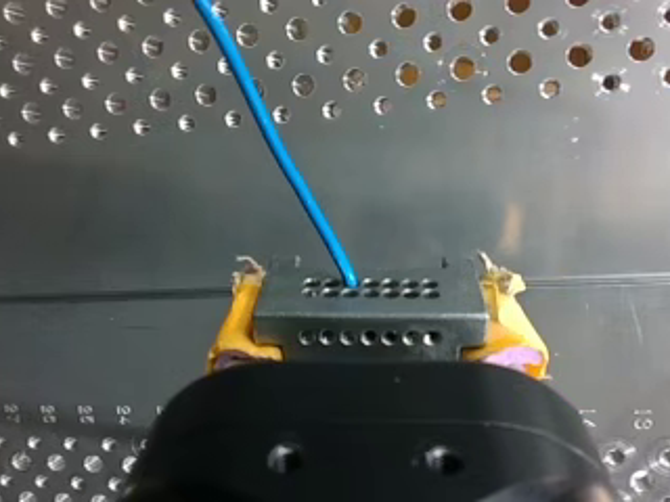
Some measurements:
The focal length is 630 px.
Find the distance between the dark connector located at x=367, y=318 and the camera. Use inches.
4.5 in
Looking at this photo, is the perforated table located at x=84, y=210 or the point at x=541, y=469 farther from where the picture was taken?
The perforated table located at x=84, y=210
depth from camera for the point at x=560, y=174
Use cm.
22.4 cm
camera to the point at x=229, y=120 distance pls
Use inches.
10.2 in
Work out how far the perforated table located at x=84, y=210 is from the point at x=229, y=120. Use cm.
7.9 cm
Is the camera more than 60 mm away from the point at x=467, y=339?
Yep
